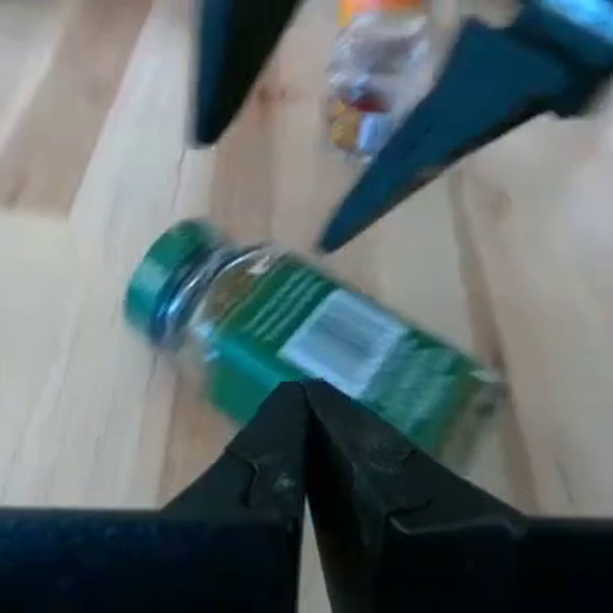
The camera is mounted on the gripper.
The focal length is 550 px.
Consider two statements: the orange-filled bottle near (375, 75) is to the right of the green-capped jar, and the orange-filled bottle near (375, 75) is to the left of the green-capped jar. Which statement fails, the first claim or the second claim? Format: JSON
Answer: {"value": "the second claim"}
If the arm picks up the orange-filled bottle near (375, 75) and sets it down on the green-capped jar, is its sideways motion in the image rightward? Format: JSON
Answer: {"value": "no"}
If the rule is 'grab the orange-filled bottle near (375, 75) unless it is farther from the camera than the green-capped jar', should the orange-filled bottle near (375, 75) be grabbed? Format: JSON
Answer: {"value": "no"}
